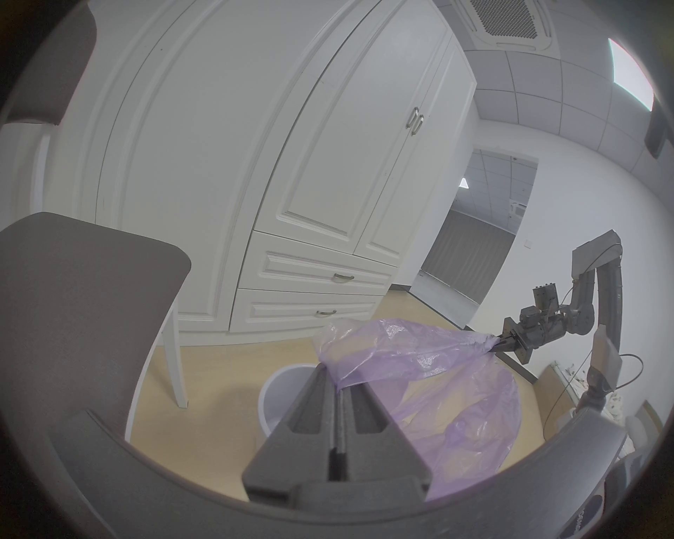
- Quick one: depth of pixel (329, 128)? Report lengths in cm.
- Depth: 42.5cm.
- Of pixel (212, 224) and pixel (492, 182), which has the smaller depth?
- That's pixel (212, 224).
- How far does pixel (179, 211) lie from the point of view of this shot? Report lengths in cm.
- Roughly 32.4cm from the viewpoint.
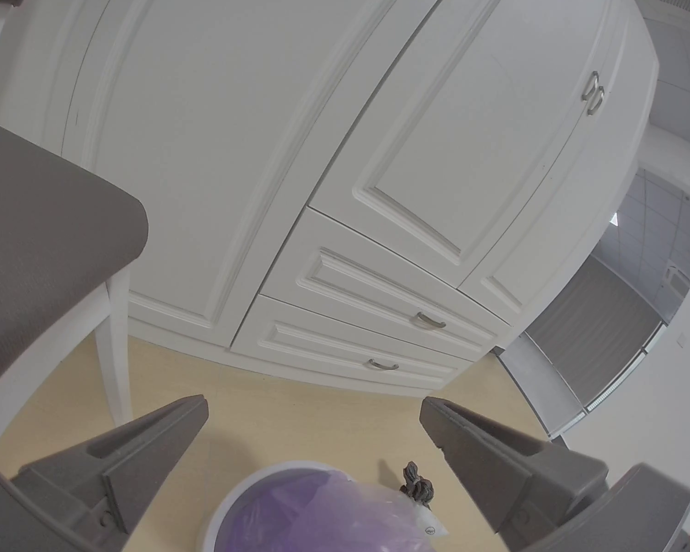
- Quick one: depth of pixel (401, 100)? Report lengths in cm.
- Depth: 29.1cm.
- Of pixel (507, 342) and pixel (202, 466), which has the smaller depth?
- That's pixel (202, 466).
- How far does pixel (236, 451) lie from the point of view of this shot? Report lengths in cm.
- Roughly 38.1cm from the viewpoint.
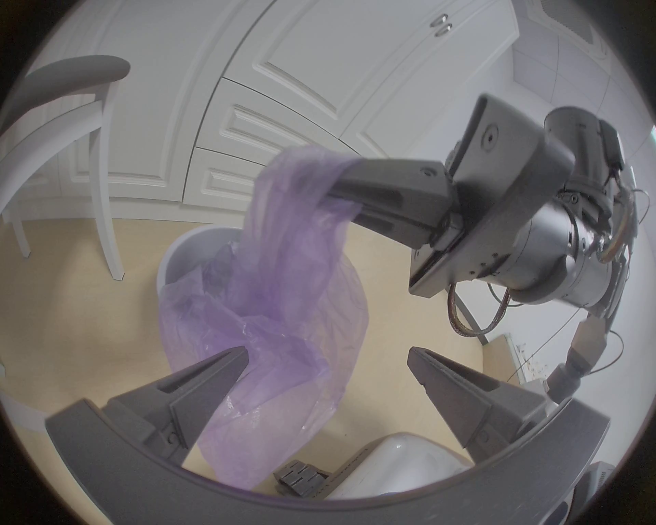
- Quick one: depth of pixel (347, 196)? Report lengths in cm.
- Depth: 7.3cm.
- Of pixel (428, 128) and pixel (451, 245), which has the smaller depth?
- That's pixel (451, 245).
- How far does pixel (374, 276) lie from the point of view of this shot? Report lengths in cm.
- Roughly 102.8cm from the viewpoint.
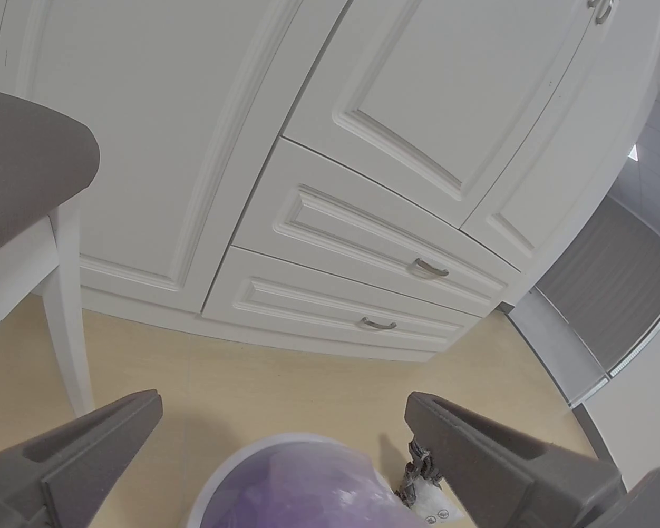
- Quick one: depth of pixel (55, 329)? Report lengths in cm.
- Depth: 16.6cm.
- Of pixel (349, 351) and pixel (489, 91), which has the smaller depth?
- That's pixel (489, 91).
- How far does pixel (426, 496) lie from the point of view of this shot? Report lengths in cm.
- Roughly 45.7cm from the viewpoint.
